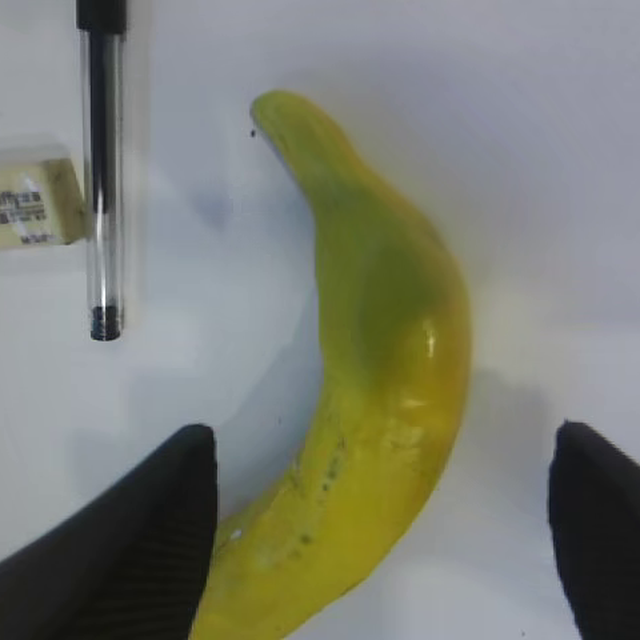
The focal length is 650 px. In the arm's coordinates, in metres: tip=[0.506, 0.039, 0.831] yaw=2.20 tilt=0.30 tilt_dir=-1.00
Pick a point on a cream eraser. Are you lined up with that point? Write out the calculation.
Cream eraser: at (18, 204)
Spot straight below the gripper: (411, 418)
Offset right in the picture ≈ -0.112 m
Offset up in the picture ≈ 0.035 m
Picture right, in the arm's axes = (cos(yaw), sin(yaw)) = (cos(2.20), sin(2.20)) = (-0.589, 0.808)
Picture up, in the arm's axes = (-sin(yaw), cos(yaw)) = (-0.808, -0.589)
Move = offset right × picture right + offset up × picture up = -0.112 × (-0.589, 0.808) + 0.035 × (-0.808, -0.589) = (0.038, -0.111) m
New position = tip + move = (0.506, 0.039) + (0.038, -0.111) = (0.544, -0.072) m
Length of the move = √(0.038² + (-0.111)²) = 0.117 m
Lined up (within 0.02 m)? 0.117 ≥ 0.02, so no
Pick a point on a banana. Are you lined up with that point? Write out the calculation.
Banana: at (388, 334)
Spot straight below the gripper: (411, 418)
Offset right in the picture ≈ -0.006 m
Offset up in the picture ≈ 0.018 m
Picture right, in the arm's axes = (cos(yaw), sin(yaw)) = (cos(2.20), sin(2.20)) = (-0.589, 0.808)
Picture up, in the arm's axes = (-sin(yaw), cos(yaw)) = (-0.808, -0.589)
Move = offset right × picture right + offset up × picture up = -0.006 × (-0.589, 0.808) + 0.018 × (-0.808, -0.589) = (-0.011, -0.015) m
New position = tip + move = (0.506, 0.039) + (-0.011, -0.015) = (0.495, 0.024) m
Length of the move = √((-0.011)² + (-0.015)²) = 0.019 m
Lined up (within 0.02 m)? 0.019 < 0.02, so yes
